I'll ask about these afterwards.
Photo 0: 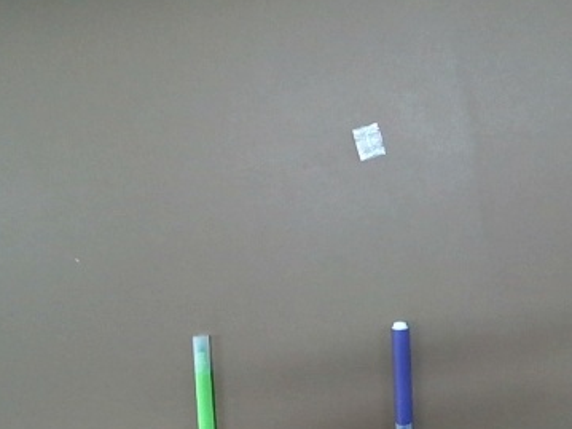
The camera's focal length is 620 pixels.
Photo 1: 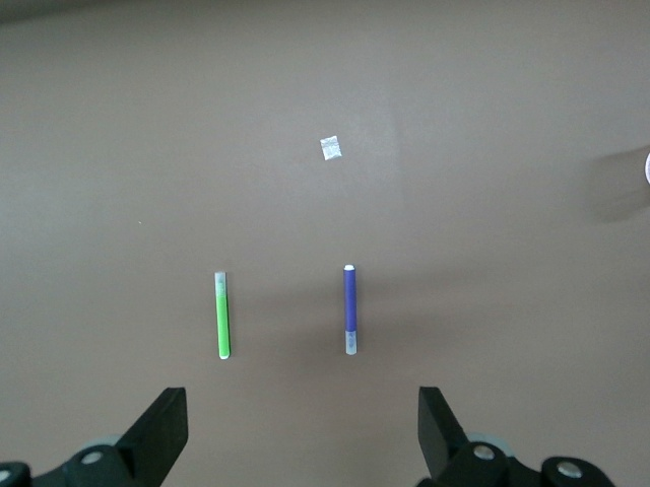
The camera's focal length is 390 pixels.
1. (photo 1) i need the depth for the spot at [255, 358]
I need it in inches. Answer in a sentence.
The depth of the spot at [255, 358] is 23.5 inches.
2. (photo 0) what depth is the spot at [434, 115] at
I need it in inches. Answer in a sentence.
The spot at [434, 115] has a depth from the camera of 22.0 inches.
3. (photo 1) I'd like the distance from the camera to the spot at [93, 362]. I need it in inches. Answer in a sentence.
The camera sees the spot at [93, 362] at a depth of 24.2 inches.
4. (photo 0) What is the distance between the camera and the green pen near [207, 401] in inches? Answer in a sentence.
The distance from the camera to the green pen near [207, 401] is 23.5 inches.
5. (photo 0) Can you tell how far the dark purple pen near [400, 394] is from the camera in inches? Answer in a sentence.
The dark purple pen near [400, 394] appears at a camera distance of 22.0 inches.
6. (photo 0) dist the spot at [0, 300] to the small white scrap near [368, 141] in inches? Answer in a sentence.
A straight line from the spot at [0, 300] to the small white scrap near [368, 141] would be 15.5 inches long.
